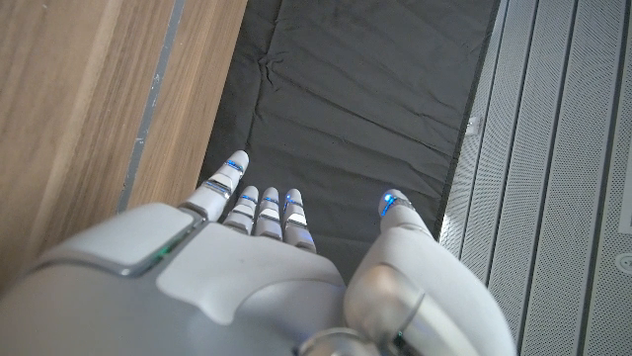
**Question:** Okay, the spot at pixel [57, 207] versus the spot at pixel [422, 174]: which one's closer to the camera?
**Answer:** Depth-wise, of the spot at pixel [57, 207] and the spot at pixel [422, 174], the nearer is the spot at pixel [57, 207].

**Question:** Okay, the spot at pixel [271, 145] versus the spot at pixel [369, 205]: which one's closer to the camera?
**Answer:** Depth-wise, of the spot at pixel [271, 145] and the spot at pixel [369, 205], the nearer is the spot at pixel [271, 145].

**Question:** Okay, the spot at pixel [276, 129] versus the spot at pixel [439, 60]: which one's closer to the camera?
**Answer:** Depth-wise, of the spot at pixel [276, 129] and the spot at pixel [439, 60], the nearer is the spot at pixel [276, 129].

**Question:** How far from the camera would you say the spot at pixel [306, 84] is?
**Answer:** The camera is separated from the spot at pixel [306, 84] by 0.650 m.

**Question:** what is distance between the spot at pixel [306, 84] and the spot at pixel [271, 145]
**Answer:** A string stretched from the spot at pixel [306, 84] to the spot at pixel [271, 145] would measure 0.203 m.

